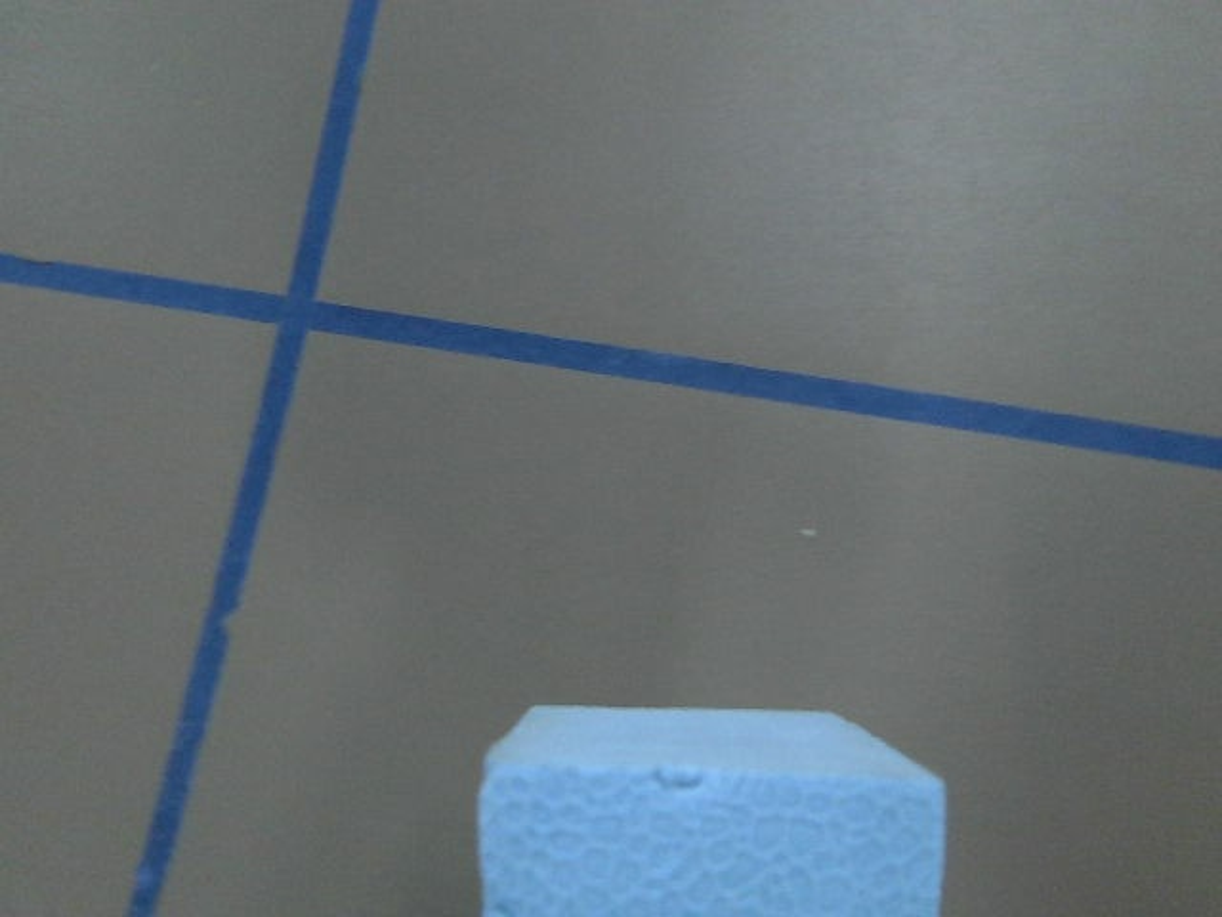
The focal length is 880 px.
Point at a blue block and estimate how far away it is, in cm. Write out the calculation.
Location: (617, 812)
Edge pixels: (480, 811), (944, 811)
Size in pixels = 944 - 480 = 464 px
True size ≈ 5.6 cm
Depth = focal length × true size / size in pixels = 880 × 5.6 / 464 = 10.6 cm
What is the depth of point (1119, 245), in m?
0.290
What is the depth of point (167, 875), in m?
0.279
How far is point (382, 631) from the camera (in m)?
0.286
